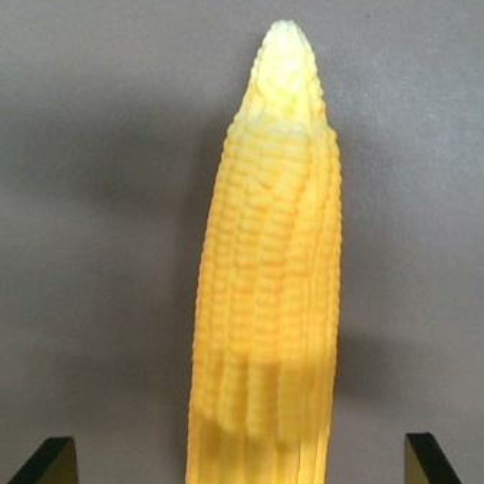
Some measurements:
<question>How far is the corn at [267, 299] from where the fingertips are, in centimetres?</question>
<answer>4.4</answer>
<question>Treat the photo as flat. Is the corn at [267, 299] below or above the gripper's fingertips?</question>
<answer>above</answer>
